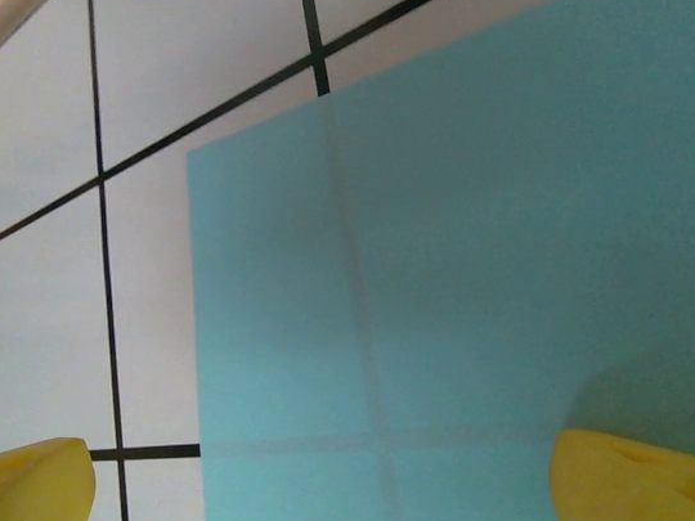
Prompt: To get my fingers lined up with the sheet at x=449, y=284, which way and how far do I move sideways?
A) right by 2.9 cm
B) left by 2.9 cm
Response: A

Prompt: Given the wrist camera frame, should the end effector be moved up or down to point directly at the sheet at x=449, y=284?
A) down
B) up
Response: B

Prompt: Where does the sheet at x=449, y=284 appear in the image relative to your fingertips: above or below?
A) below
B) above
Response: B

